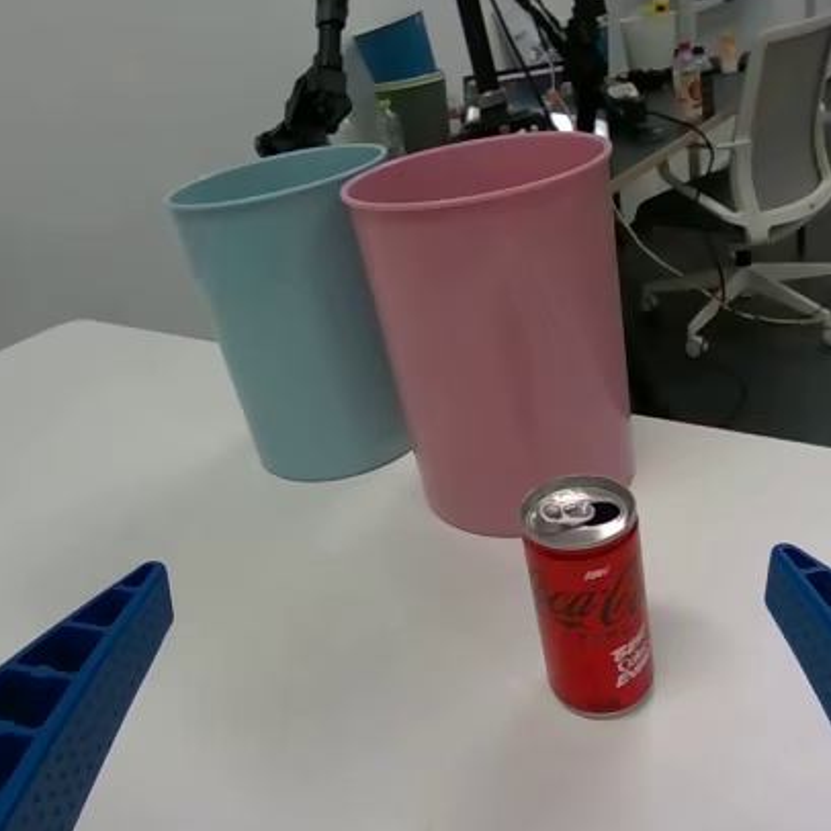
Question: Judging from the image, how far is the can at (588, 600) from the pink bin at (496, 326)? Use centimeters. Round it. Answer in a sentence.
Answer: The segment joining the can at (588, 600) and the pink bin at (496, 326) has a length of 16 centimeters.

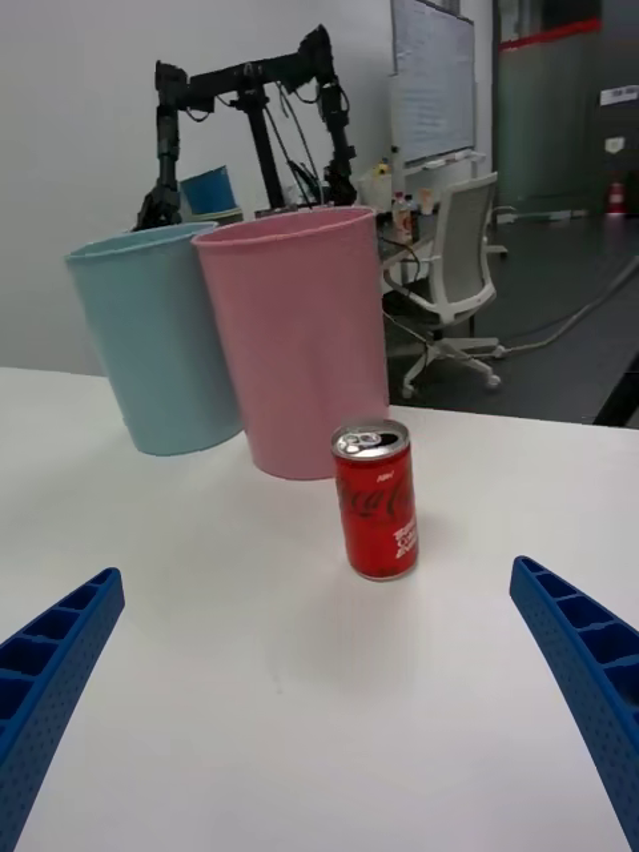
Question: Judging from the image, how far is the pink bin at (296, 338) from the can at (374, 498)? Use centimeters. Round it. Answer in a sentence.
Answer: The segment joining the pink bin at (296, 338) and the can at (374, 498) has a length of 16 centimeters.

